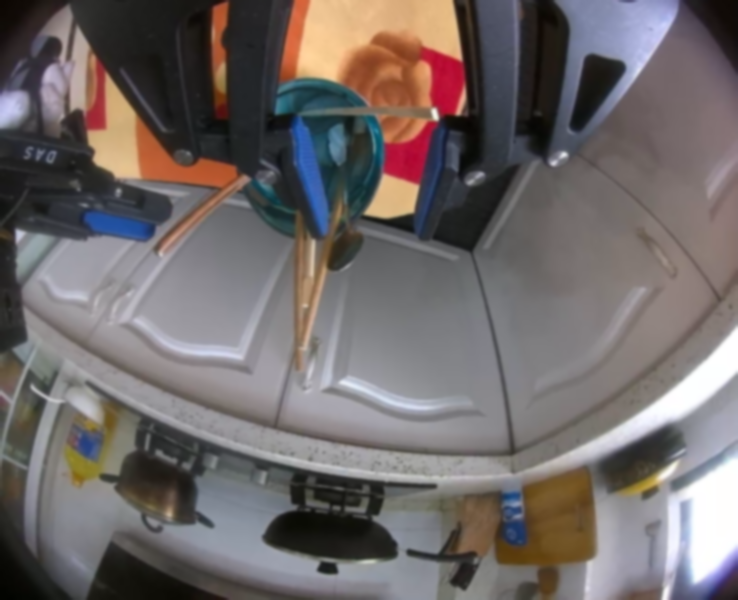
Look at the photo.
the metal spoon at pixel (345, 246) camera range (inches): 7
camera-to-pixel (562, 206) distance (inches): 19
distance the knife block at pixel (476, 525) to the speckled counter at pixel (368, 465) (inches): 22
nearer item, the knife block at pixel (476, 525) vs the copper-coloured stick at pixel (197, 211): copper-coloured stick
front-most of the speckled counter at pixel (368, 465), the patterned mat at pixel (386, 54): patterned mat
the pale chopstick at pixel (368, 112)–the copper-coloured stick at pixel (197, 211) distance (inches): 5
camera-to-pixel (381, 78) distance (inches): 9
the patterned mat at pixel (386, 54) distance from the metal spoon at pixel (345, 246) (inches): 9
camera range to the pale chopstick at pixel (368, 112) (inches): 6
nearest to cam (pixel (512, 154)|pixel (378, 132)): pixel (512, 154)
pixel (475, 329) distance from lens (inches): 26
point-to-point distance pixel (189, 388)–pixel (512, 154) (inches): 20
